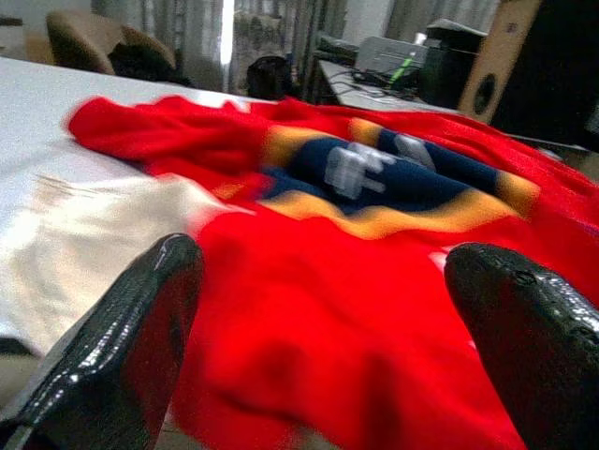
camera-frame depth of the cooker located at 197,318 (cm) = No cooker in view
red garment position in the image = 375,280
